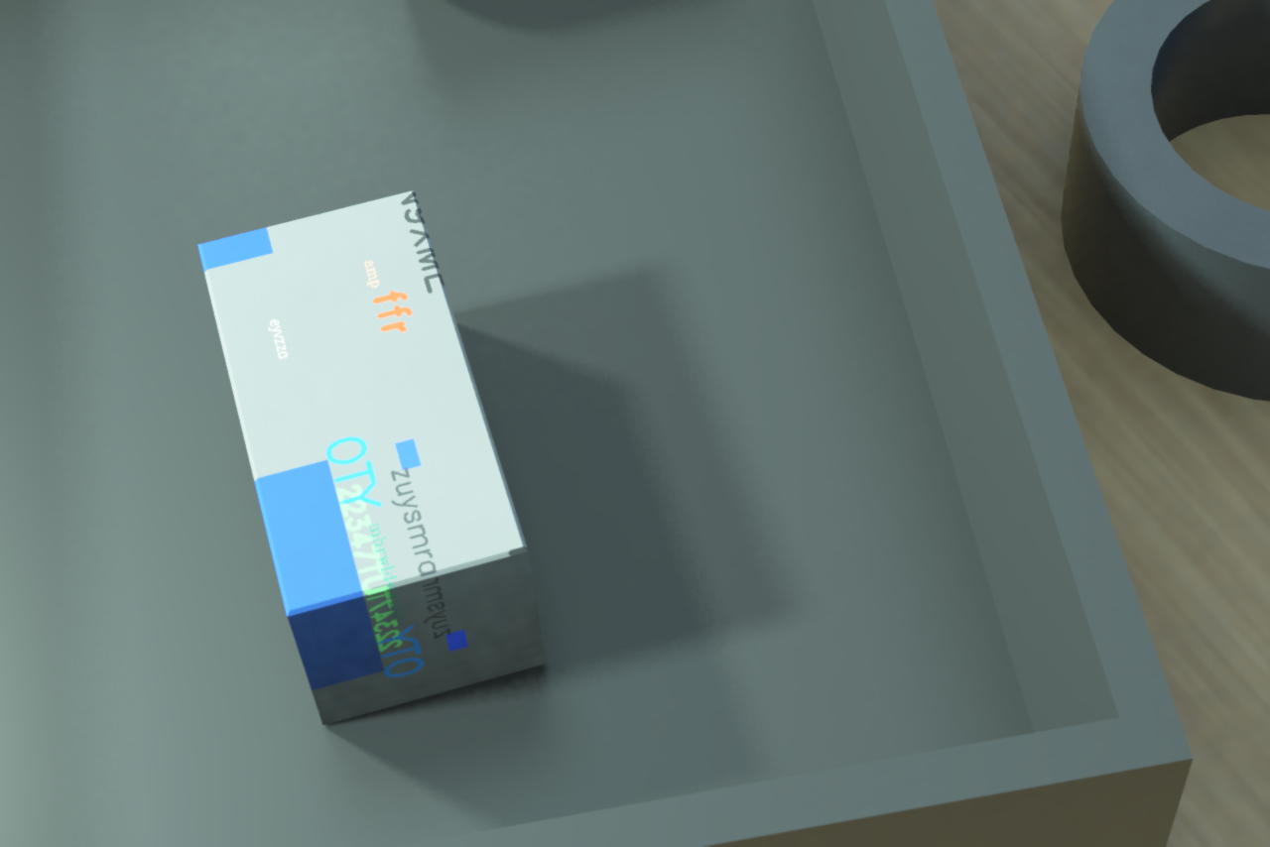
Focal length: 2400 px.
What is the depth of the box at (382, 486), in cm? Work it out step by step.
True size ~ 11.3 cm
Edge pixels: (314, 215), (435, 693)
Size in pixels = sqrt((435 - 314)**2 + (693 - 215)**2) = 493 px
Distance = focal length * true size / size in pixels = 2400 * 11.3 / 493 = 55.0 cm
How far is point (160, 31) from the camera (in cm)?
65.4
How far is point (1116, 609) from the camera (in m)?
0.453
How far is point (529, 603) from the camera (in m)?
0.512
